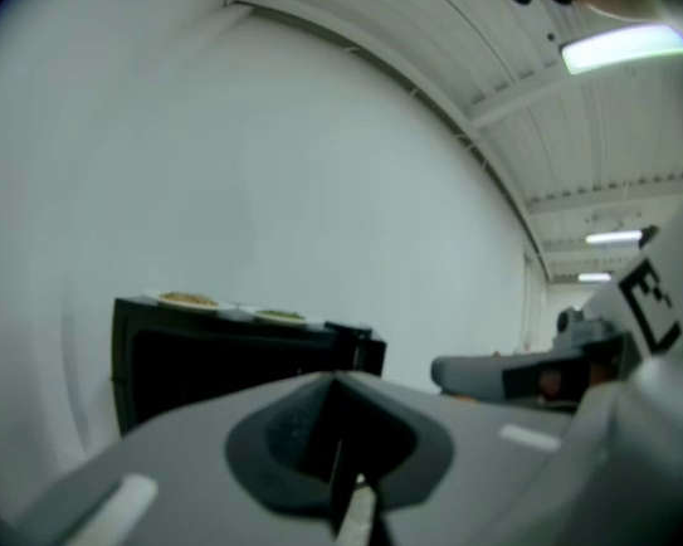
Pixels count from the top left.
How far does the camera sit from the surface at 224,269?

~51.3 cm.

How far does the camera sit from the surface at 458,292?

~111.1 cm.

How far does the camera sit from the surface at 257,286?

~56.0 cm.

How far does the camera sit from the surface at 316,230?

~67.1 cm.

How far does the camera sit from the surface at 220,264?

~50.8 cm.

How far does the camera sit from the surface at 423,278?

~94.0 cm.

